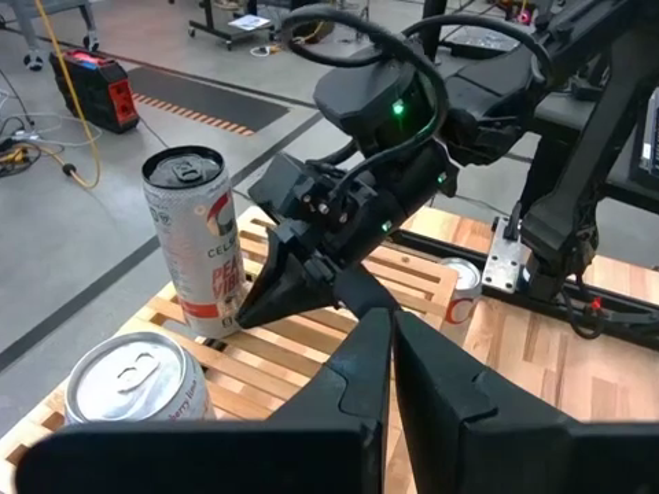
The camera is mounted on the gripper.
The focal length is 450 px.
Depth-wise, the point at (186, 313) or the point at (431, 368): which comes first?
The point at (431, 368)
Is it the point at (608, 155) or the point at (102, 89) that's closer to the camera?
The point at (608, 155)
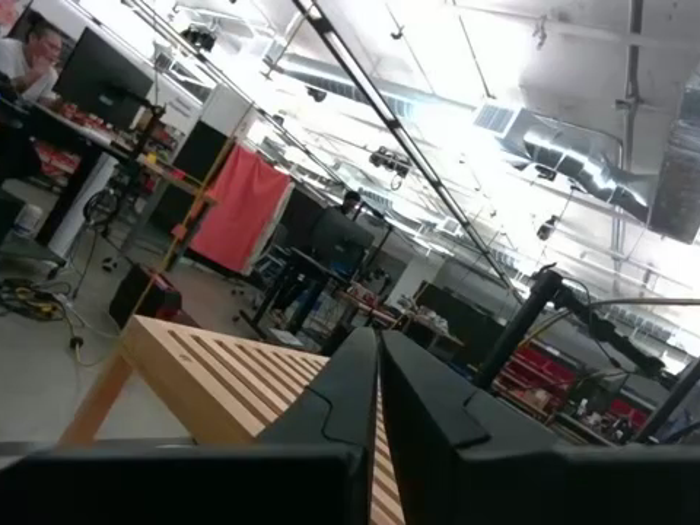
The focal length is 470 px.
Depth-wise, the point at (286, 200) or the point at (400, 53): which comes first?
The point at (400, 53)
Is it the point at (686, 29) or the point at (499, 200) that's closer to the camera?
The point at (686, 29)
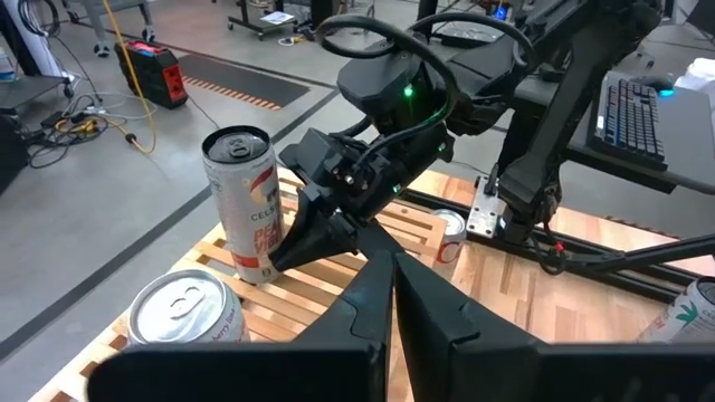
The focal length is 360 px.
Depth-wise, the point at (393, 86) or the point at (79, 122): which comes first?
The point at (393, 86)
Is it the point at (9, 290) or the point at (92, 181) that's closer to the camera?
The point at (9, 290)
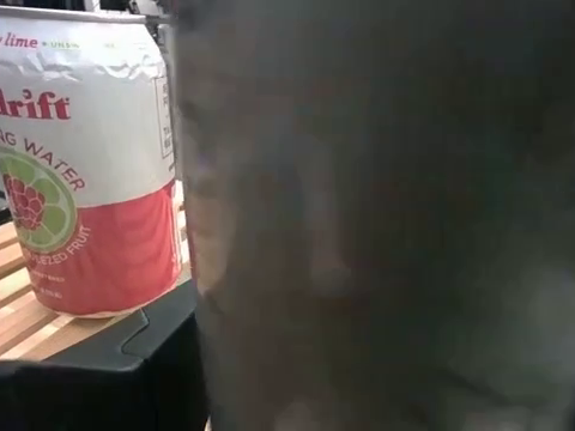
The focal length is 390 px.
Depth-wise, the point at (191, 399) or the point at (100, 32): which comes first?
The point at (191, 399)
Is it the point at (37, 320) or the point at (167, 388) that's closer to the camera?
The point at (167, 388)
